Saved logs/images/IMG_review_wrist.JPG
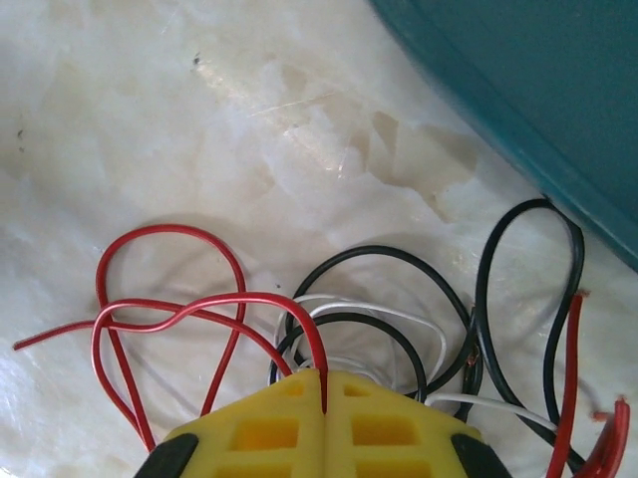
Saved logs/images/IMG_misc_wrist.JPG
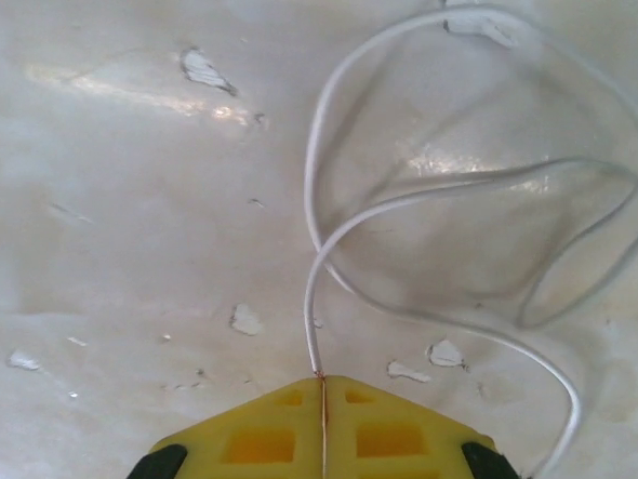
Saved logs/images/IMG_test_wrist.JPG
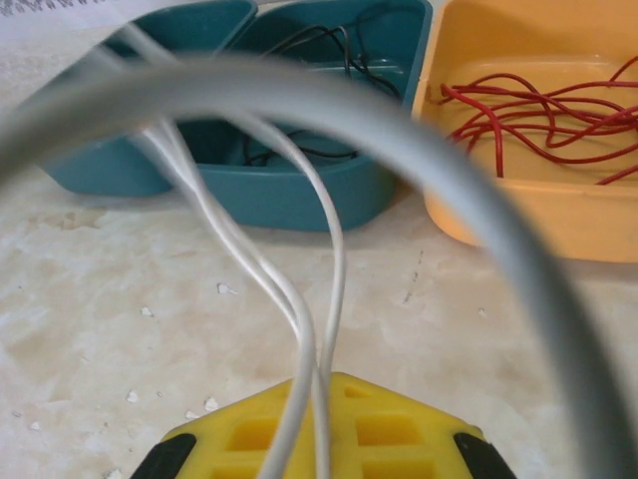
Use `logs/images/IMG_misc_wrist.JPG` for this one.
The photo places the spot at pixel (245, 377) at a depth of 101 millimeters.
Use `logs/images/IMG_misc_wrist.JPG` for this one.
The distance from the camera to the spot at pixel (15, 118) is 86 millimeters.
